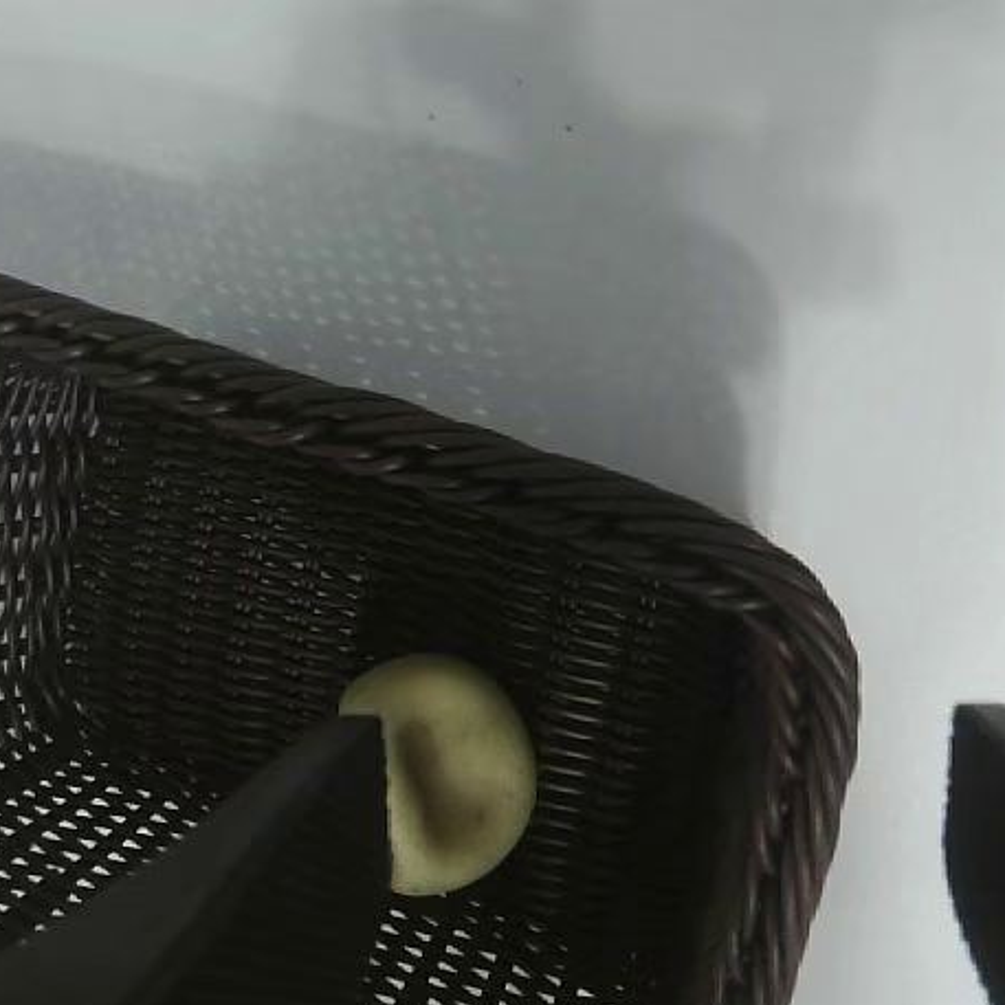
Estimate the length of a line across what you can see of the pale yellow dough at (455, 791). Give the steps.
Physical size ≈ 6.3 cm
Opposite edges: (415, 656), (481, 875)
Size in pixels = √((481 − 415)² + (875 − 656)²) = 229 px
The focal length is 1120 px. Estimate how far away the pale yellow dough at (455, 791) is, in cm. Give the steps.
Depth = focal length × physical size ÷ size in pixels = 1120 × 6.3 ÷ 229 = 30.8 cm
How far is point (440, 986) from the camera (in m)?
0.32
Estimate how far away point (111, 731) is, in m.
0.38
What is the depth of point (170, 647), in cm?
36.6
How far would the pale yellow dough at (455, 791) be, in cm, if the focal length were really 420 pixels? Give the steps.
Depth = focal length × physical size ÷ size in pixels = 420 × 6.3 ÷ 229 = 11.6 cm
